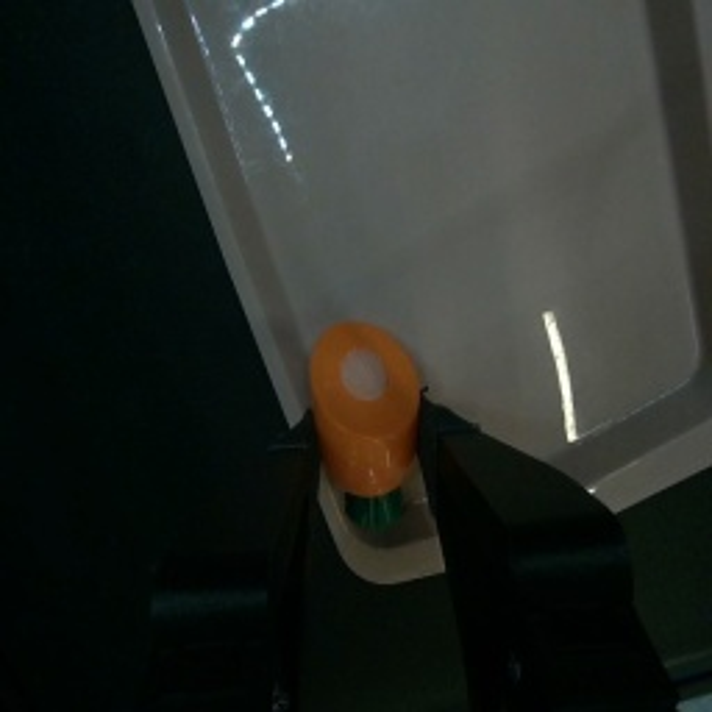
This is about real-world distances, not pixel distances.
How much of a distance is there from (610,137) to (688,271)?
4.0cm

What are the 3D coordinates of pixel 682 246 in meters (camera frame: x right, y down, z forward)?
(0.100, -0.026, 0.132)

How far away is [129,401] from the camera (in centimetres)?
17.4

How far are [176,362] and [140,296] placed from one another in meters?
0.023

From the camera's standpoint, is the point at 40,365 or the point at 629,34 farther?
the point at 40,365

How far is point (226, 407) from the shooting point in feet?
0.550

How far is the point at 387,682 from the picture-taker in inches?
7.53

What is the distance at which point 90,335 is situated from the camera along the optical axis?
17.0 centimetres

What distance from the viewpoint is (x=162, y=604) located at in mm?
69

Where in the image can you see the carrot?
(365,407)

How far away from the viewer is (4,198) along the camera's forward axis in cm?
16.3

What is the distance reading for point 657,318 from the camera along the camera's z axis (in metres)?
0.138

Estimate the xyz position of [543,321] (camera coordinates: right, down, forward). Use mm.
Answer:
(61, -9, 143)

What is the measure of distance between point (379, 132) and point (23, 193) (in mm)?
134

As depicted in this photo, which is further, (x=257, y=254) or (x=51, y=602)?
(x=51, y=602)

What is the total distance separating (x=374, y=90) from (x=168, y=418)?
0.120 meters

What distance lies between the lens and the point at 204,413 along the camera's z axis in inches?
6.68

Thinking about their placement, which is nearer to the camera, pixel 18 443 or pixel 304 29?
pixel 304 29
